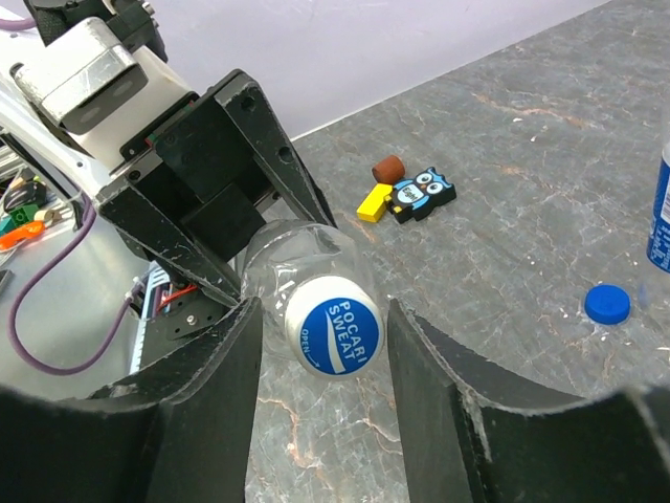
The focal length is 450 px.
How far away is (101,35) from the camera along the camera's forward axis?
17.6cm

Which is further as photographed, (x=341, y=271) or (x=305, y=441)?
(x=305, y=441)

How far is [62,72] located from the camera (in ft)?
0.57

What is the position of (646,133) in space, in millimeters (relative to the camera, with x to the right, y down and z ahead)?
(318, -120, 463)

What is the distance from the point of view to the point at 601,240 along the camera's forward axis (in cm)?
39.5

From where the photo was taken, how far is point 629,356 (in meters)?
0.32

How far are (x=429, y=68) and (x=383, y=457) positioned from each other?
642mm

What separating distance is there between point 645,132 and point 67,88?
0.52 meters

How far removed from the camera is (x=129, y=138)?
22.5 centimetres

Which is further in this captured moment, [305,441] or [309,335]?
[305,441]

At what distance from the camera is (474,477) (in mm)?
62

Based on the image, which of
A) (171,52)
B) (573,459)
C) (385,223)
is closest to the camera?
(573,459)

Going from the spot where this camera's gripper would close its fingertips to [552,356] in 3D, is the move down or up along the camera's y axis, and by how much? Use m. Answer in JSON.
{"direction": "down", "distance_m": 0.062}

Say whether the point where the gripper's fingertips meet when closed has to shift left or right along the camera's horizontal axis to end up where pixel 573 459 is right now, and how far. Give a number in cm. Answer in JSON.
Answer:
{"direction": "right", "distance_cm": 2.6}

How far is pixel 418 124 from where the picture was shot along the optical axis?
2.037 ft

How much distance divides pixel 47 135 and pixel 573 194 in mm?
512

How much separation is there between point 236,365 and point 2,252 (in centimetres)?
89.7

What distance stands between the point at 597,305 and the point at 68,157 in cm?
48.7

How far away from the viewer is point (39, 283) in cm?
68.8

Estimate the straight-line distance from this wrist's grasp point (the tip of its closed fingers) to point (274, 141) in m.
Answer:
0.12

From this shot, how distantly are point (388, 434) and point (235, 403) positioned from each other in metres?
0.27

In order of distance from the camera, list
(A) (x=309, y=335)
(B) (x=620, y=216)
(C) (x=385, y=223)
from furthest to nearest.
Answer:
(C) (x=385, y=223) > (B) (x=620, y=216) > (A) (x=309, y=335)

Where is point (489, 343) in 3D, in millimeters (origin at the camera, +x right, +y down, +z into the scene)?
(125, 74, 367)

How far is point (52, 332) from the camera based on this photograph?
0.59m

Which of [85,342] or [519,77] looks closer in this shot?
[85,342]

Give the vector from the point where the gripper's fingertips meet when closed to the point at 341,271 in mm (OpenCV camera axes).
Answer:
(6, -10, 7)

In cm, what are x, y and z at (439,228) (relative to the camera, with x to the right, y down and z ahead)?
(10.8, -2.3, 47.3)
